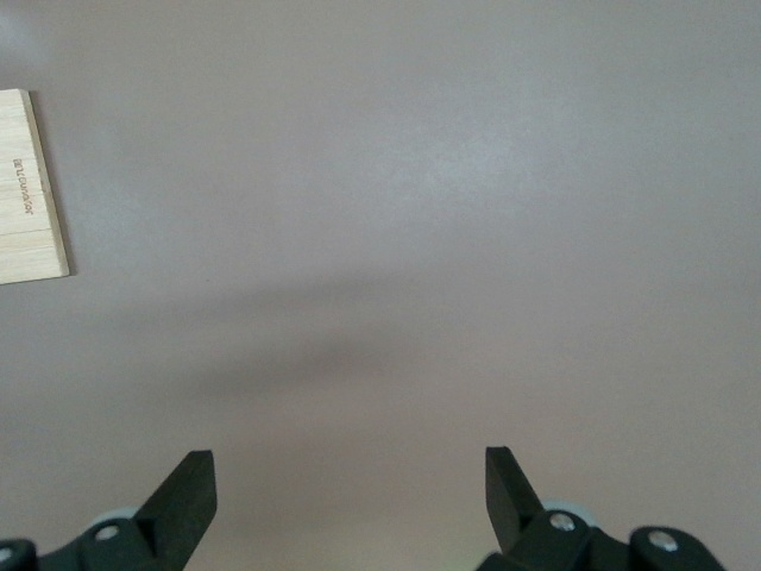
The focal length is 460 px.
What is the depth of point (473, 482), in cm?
65.2
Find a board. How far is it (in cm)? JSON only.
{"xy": [32, 255], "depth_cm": 60.0}
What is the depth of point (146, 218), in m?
0.607
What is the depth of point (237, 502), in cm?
66.6
